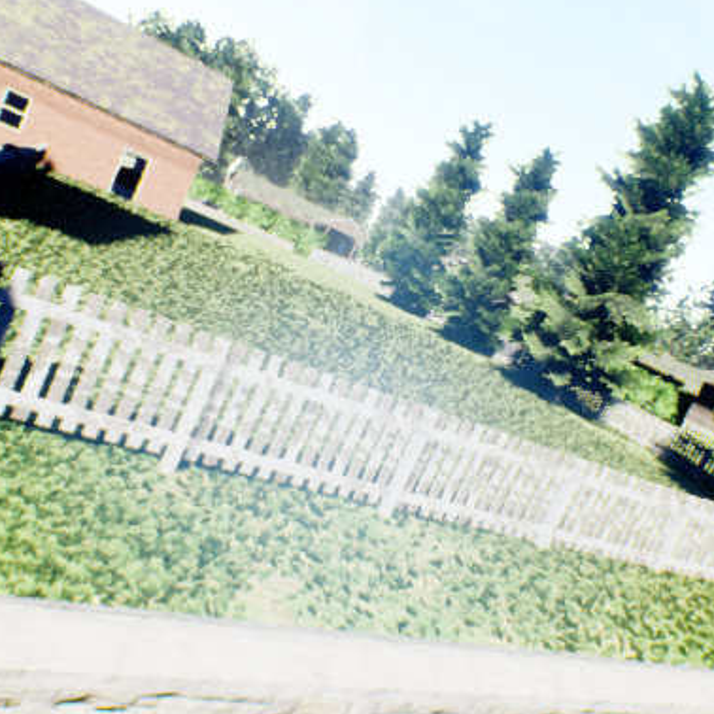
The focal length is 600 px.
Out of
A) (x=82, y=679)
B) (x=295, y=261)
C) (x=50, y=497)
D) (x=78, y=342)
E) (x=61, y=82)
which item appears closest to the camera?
(x=82, y=679)

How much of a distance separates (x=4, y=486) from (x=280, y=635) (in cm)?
283

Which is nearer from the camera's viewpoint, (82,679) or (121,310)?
(82,679)

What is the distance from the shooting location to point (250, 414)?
6035 millimetres

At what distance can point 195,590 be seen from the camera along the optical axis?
4404 mm

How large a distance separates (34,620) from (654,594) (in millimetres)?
7963

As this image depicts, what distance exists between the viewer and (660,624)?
724 cm

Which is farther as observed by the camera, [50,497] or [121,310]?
[121,310]

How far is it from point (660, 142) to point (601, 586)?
2000cm

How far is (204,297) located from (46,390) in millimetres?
7587

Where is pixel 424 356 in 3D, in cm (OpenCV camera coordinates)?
(232, -11, 2057)

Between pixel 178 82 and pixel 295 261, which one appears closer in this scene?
pixel 178 82

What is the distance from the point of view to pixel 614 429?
1000 inches

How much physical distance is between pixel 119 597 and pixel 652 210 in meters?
24.0

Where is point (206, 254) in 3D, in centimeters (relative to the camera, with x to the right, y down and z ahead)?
(-517, -366, 2101)

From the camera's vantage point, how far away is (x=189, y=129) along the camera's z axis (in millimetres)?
28465

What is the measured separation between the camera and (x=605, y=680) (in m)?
3.74

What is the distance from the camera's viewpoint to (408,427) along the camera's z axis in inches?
264

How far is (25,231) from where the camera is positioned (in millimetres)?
12318

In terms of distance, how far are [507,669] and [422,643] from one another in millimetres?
528

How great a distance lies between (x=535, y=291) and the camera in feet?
79.8

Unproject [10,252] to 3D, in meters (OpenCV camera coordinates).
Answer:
(-5.81, -1.81, 10.33)

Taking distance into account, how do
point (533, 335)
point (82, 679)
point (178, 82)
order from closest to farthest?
point (82, 679)
point (533, 335)
point (178, 82)
